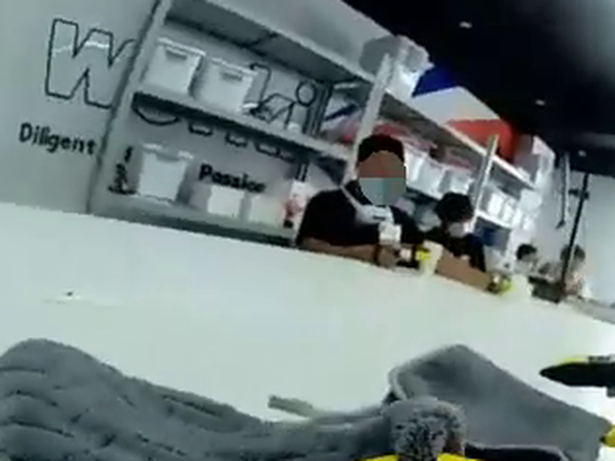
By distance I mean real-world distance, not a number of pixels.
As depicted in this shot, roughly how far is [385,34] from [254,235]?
7.095ft

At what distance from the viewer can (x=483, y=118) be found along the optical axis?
4.62m

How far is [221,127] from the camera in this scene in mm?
2804

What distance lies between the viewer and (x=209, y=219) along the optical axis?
7.418 ft

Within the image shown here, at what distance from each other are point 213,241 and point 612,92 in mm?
4064

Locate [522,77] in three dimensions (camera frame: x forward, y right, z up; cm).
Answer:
(365.1, 209.8, 165.4)

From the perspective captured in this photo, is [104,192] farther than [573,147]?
No

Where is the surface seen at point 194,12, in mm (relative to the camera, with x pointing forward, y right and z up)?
(2155, -737, 1272)

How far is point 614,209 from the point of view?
4.89 meters

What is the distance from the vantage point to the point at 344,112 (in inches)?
131.10

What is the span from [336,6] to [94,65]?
1958 mm

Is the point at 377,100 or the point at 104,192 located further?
the point at 377,100

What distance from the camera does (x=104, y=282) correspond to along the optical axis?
0.47 metres

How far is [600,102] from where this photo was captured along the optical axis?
135.51 inches

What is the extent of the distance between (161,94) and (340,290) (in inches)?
63.19

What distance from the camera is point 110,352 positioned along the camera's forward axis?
0.980 ft

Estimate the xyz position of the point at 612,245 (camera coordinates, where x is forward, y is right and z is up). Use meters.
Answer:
(4.803, 4.342, -0.117)

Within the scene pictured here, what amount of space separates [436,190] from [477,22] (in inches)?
60.17

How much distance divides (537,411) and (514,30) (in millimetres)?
3546

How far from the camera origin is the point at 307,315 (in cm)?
55.6

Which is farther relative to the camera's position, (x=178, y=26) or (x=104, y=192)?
(x=178, y=26)

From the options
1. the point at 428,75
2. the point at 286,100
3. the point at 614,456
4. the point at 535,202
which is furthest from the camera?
the point at 535,202

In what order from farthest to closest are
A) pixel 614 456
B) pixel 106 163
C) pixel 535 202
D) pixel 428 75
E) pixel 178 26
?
pixel 535 202, pixel 428 75, pixel 178 26, pixel 106 163, pixel 614 456
